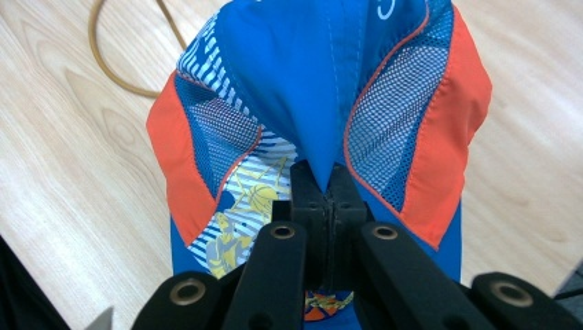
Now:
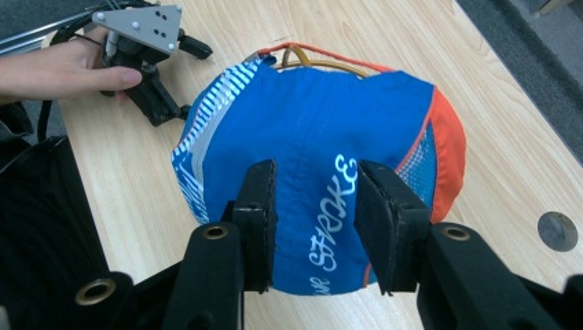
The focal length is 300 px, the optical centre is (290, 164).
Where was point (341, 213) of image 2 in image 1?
moved
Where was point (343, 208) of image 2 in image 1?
moved
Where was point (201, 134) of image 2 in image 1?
moved
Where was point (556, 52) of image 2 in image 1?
out of view
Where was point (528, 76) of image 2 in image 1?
out of view
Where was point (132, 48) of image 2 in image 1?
out of view
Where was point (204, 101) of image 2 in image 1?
moved
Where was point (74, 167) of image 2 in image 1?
out of view
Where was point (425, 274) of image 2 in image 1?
on the gripper
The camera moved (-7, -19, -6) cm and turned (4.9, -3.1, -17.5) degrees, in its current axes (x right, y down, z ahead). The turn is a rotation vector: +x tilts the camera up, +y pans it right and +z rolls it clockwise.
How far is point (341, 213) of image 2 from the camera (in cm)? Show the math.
Match in image 1: it moved, so can't triangulate
Estimated depth ≈ 12.9 cm
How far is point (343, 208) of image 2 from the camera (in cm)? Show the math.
Match in image 1: it moved, so can't triangulate
Estimated depth ≈ 12.8 cm
